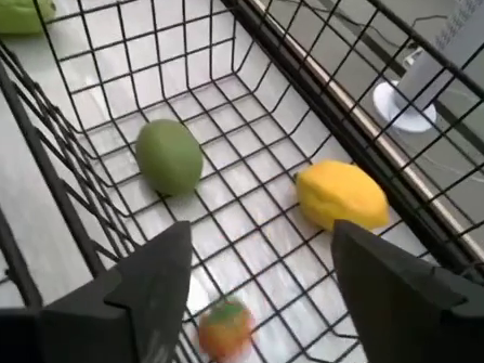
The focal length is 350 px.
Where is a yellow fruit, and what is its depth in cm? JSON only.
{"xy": [339, 193], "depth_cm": 25.1}
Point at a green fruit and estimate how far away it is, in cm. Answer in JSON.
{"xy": [168, 152], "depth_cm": 25.0}
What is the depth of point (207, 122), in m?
0.33
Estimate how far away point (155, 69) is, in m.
0.35
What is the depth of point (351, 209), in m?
0.25
